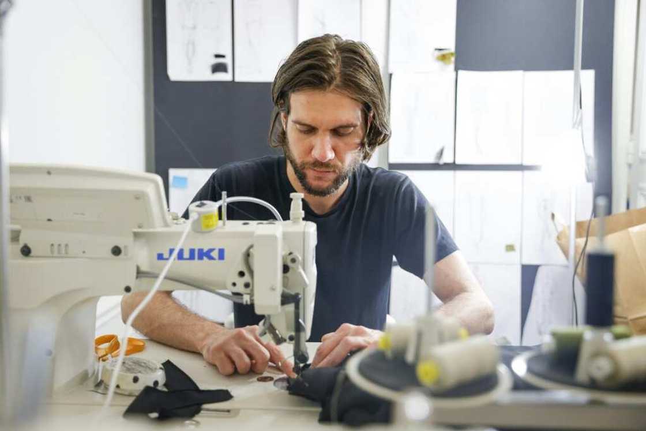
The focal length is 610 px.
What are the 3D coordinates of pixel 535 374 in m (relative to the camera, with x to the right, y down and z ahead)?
(0.24, 0.18, 0.68)

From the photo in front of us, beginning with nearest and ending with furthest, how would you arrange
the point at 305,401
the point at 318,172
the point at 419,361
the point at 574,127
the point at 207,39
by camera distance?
the point at 419,361 < the point at 305,401 < the point at 318,172 < the point at 574,127 < the point at 207,39

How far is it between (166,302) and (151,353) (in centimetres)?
19

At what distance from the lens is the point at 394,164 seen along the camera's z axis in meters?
2.83

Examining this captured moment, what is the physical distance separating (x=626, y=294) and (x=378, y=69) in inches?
44.1

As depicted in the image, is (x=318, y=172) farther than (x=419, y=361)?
Yes

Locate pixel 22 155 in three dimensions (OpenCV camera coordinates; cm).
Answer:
(-88, -18, 177)

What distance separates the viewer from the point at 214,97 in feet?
9.37

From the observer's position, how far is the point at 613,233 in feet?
7.03

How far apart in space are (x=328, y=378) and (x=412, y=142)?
6.15 feet

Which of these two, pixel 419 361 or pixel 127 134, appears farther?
pixel 127 134

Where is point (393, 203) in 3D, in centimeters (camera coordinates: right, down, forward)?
(22, -4, 187)

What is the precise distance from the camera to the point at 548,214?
9.11ft

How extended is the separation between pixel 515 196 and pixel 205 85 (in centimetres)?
153

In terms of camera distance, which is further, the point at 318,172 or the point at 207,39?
the point at 207,39

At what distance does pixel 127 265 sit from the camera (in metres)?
1.15

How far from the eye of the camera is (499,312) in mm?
2822

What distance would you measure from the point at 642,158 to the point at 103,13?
2.34 meters

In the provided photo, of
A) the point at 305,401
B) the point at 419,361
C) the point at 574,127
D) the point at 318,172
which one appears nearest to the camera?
the point at 419,361

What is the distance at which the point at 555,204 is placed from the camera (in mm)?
2768

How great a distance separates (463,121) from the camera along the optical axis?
9.14 feet

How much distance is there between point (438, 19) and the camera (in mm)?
2742

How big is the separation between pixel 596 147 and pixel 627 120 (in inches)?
7.0
